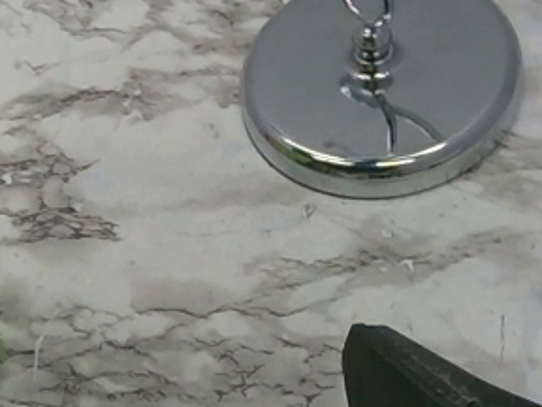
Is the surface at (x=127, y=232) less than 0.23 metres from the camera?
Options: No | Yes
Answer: No
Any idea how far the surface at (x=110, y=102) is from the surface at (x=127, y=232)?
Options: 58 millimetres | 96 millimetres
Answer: 96 millimetres
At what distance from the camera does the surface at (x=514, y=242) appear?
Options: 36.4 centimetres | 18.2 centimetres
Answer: 36.4 centimetres
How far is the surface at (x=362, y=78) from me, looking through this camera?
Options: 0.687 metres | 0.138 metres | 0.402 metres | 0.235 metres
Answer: 0.402 metres
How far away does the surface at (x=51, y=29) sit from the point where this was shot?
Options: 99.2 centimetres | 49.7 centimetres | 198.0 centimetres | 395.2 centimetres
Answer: 49.7 centimetres
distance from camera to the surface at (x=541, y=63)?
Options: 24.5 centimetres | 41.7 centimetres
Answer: 41.7 centimetres
